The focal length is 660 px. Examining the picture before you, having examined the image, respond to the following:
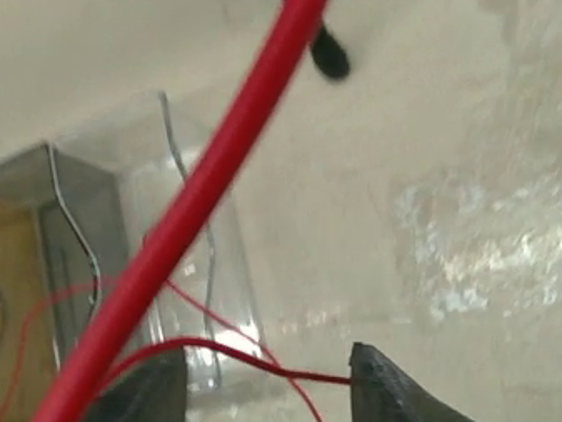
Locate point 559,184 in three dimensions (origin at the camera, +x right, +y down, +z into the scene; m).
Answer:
(0.136, -0.013, 0.323)

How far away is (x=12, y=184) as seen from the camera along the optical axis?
41.9 cm

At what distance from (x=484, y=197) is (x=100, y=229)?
22.2 centimetres

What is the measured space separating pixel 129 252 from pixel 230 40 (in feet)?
0.484

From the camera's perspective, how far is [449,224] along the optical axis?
342 mm

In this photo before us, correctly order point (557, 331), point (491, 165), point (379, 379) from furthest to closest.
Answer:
point (491, 165) → point (557, 331) → point (379, 379)

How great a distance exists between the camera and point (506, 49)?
1.136 ft

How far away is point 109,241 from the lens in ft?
1.381

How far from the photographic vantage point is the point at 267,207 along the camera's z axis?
1.272ft

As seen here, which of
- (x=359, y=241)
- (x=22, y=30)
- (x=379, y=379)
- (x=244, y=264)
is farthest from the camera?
(x=22, y=30)

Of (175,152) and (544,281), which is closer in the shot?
(544,281)

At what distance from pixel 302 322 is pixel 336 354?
0.026m

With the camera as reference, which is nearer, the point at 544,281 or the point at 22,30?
the point at 544,281

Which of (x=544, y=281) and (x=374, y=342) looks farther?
(x=374, y=342)

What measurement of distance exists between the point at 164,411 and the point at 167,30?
36.6 centimetres

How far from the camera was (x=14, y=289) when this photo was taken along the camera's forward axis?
421 mm

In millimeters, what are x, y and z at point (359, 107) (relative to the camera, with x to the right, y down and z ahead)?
(44, -57, 375)

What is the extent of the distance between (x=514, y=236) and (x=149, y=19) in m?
0.274

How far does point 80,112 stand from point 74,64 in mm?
37

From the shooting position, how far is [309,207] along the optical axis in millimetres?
377

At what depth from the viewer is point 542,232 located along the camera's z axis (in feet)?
1.059

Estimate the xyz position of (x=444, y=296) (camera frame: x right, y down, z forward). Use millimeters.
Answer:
(84, 44, 337)

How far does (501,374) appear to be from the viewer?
0.318m
